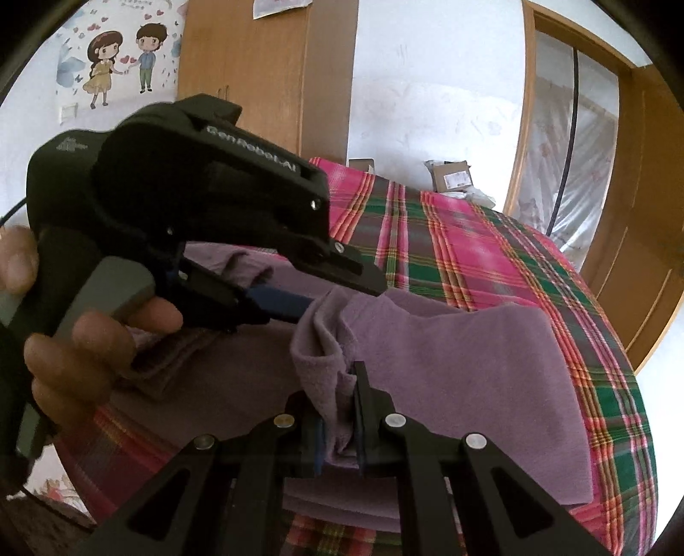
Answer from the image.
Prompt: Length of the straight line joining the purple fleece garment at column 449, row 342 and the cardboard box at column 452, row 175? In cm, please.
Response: 124.8

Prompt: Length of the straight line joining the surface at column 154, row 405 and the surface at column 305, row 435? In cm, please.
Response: 11.0

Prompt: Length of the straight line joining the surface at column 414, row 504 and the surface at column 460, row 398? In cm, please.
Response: 8.5

